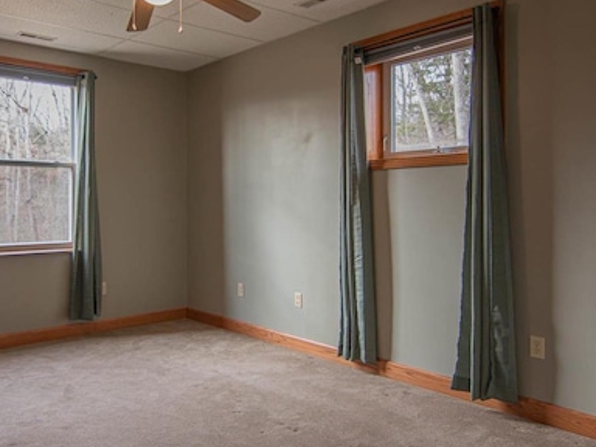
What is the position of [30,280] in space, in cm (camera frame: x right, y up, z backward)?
(-224, -47, -458)

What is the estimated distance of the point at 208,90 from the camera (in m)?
5.48

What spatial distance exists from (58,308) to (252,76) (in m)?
2.60

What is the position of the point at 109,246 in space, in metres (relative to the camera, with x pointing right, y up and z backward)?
(-1.73, -0.20, -5.13)

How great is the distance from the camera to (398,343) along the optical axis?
3905 millimetres

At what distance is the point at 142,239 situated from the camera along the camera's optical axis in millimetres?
5383

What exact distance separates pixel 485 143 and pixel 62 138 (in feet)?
11.3

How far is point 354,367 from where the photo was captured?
4102 mm

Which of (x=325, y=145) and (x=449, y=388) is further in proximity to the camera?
(x=325, y=145)

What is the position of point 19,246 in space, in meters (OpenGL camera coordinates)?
(-2.31, -0.18, -4.55)

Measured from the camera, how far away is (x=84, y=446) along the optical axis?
8.58 feet

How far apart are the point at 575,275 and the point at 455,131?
3.61 feet

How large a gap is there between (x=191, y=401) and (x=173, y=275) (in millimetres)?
2471

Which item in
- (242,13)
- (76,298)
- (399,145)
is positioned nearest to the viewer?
(242,13)

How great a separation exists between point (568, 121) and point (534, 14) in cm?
61

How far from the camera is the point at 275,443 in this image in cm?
277

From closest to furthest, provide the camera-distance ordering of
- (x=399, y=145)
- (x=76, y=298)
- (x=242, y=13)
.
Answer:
(x=242, y=13), (x=399, y=145), (x=76, y=298)

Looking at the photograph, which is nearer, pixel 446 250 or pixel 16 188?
pixel 446 250

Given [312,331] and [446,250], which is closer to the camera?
[446,250]

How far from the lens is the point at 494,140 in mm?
3312

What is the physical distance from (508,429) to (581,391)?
0.40 meters

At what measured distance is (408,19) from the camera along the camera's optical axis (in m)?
3.83

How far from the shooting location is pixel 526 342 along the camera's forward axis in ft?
10.8
